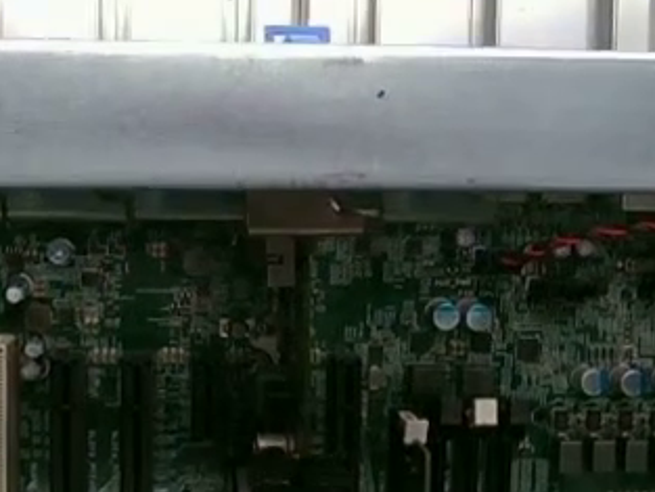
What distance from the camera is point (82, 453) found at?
0.240 m

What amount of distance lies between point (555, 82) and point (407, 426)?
154mm

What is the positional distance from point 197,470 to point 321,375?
47 mm

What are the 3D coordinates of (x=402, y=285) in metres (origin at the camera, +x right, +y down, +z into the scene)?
(0.022, 0.012, 0.253)

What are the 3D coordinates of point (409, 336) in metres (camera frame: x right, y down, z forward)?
(0.024, 0.027, 0.254)

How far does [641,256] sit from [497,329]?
50mm

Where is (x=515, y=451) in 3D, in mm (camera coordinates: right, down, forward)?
(57, 63, 261)

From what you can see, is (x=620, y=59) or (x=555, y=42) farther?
(x=555, y=42)

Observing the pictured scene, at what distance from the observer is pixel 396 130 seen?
97mm

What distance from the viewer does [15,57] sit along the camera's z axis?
89 millimetres

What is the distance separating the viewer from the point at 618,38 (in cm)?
27.9

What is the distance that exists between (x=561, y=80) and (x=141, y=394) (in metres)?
0.176

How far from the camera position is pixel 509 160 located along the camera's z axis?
0.099m

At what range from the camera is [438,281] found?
254mm

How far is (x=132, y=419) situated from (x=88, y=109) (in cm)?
16.8

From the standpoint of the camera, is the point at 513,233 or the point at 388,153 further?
the point at 513,233

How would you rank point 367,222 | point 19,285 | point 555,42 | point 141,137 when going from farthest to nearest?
point 555,42 → point 367,222 → point 19,285 → point 141,137

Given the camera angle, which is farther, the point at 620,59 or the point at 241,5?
the point at 241,5

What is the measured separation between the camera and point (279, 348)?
24.8 cm

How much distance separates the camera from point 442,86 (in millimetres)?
97

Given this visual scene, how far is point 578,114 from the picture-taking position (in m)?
0.100

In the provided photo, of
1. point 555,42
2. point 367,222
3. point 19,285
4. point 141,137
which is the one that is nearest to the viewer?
point 141,137
